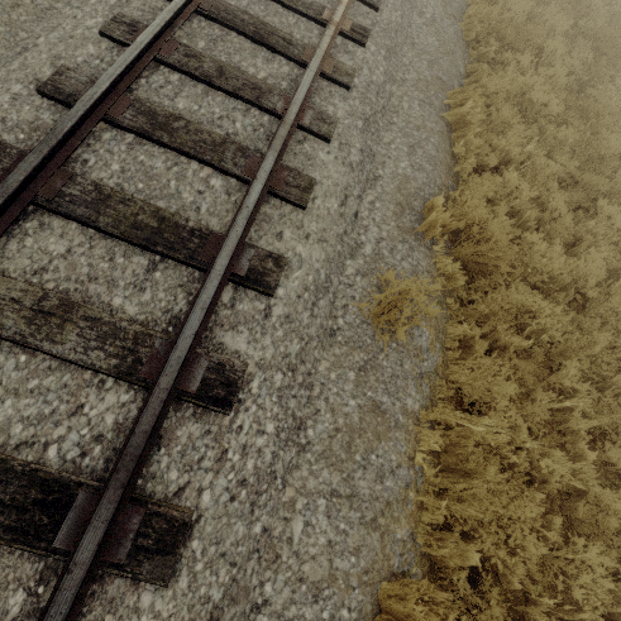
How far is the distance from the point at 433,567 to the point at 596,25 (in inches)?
440

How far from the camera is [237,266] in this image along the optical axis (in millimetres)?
3351

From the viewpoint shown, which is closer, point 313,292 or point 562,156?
point 313,292

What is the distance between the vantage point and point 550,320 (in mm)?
4710

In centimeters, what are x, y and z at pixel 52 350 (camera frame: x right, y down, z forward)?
(-168, 25, 275)

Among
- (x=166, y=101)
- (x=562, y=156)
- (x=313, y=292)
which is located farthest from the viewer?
(x=562, y=156)

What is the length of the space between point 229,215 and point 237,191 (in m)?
0.28

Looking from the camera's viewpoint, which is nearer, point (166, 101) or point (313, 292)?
point (313, 292)

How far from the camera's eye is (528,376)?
175 inches

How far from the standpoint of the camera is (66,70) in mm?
3551

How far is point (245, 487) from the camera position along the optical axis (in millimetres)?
2881

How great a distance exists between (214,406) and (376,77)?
452 cm

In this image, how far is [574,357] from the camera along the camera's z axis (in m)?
4.70

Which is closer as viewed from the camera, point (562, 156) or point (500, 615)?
point (500, 615)

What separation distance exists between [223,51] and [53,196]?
255 centimetres

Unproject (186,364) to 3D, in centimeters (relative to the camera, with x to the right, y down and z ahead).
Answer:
(-87, 37, 295)

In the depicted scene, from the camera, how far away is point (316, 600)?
289cm

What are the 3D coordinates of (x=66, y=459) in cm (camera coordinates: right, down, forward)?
(-148, 89, 262)

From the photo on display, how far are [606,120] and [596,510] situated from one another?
20.7 feet

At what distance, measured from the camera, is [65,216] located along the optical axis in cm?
312

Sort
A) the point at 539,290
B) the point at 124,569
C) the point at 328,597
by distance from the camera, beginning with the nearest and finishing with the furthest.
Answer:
the point at 124,569, the point at 328,597, the point at 539,290

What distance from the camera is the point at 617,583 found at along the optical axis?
388cm

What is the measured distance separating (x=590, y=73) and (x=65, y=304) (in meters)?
10.1
